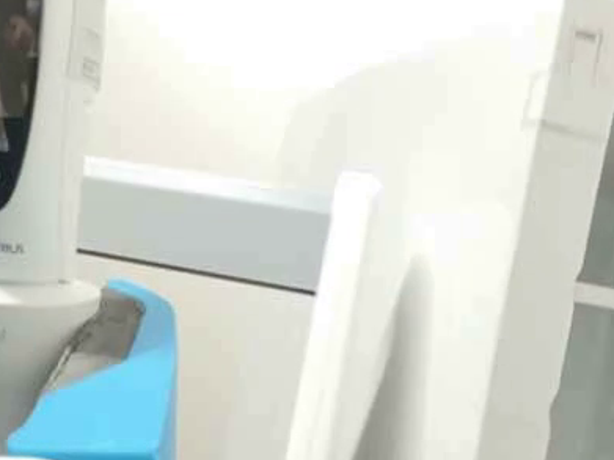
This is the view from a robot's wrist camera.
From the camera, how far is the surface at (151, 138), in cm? 111.1
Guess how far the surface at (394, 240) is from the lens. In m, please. 0.386
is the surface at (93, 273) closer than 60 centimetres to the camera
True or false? False
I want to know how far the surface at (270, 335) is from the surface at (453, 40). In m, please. 0.295
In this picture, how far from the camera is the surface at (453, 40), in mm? 360
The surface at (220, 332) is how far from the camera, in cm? 112.0
